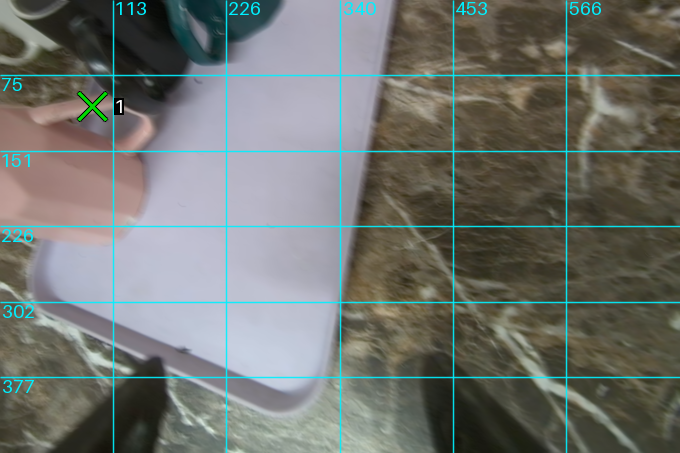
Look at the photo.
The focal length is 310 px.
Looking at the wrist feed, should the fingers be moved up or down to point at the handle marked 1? Up
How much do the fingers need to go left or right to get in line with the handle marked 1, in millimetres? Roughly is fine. Left by 135 millimetres
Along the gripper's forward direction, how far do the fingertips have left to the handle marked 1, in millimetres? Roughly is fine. ~151 millimetres
